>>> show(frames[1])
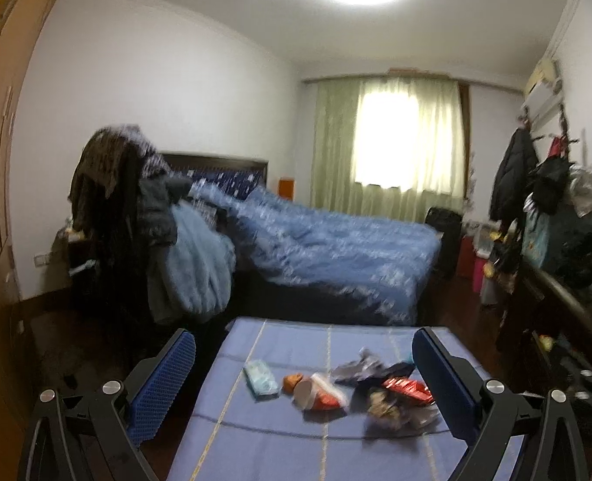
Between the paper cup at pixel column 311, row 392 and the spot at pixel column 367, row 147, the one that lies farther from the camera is the spot at pixel column 367, row 147.
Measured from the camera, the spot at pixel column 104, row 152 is 0.6 metres away.
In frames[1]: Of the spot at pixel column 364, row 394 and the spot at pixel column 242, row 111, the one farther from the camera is the spot at pixel column 242, row 111.
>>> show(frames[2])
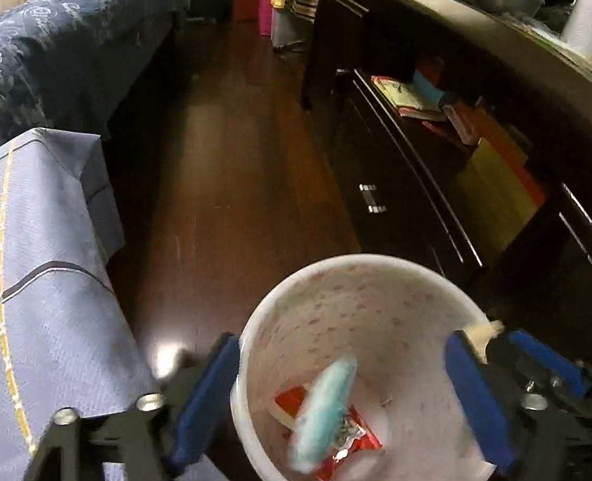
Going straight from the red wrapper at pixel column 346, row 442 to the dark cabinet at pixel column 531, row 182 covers 0.4 metres.
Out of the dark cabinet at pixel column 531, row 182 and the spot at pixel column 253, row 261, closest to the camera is the dark cabinet at pixel column 531, row 182.
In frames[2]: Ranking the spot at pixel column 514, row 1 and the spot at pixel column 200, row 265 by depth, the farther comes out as the spot at pixel column 200, row 265.
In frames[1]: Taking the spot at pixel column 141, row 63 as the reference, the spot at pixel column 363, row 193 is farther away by 1.8 metres.
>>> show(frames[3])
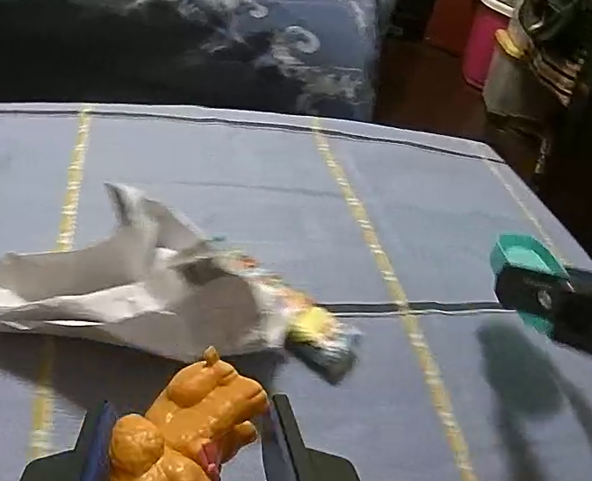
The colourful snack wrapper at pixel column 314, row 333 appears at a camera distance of 0.2 metres.
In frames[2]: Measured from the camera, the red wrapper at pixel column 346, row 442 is 0.3 metres away.
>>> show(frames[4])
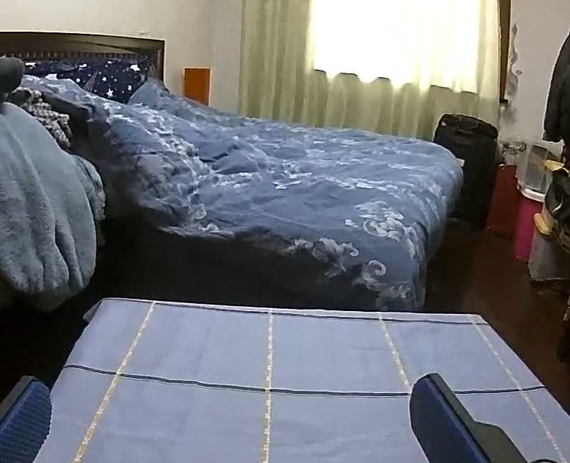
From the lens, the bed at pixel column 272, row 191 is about 0.9 metres away.
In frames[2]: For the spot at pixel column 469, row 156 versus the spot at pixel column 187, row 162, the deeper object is the spot at pixel column 187, row 162.
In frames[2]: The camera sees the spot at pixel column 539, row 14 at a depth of 0.4 metres.
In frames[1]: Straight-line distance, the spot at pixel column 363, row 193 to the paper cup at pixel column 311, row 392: 3.3 metres.
